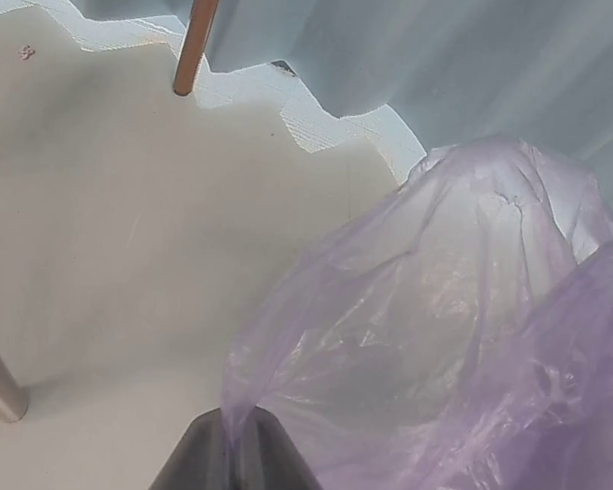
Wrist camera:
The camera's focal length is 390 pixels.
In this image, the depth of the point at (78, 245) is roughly 32.3 cm.
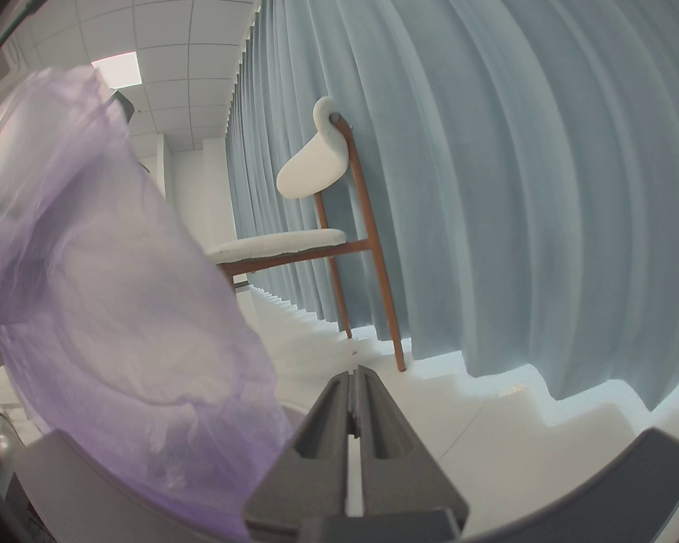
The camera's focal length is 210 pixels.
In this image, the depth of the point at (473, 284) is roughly 38.5 cm.
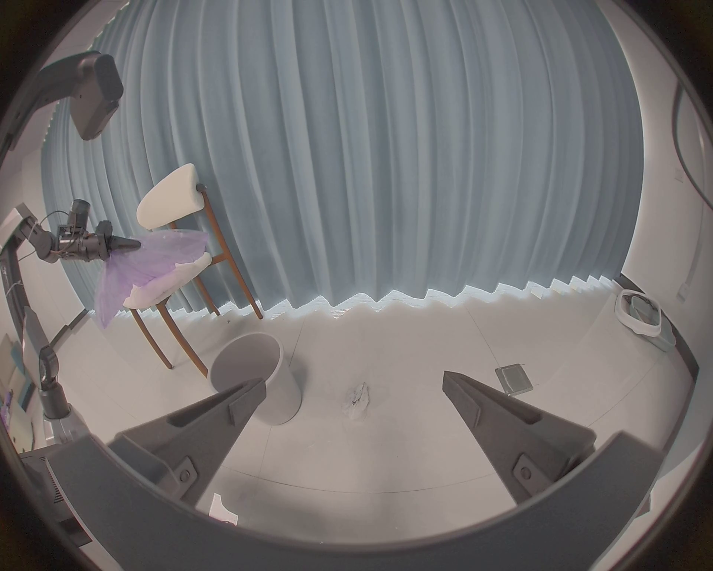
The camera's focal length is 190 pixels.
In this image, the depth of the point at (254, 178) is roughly 63.3 cm.
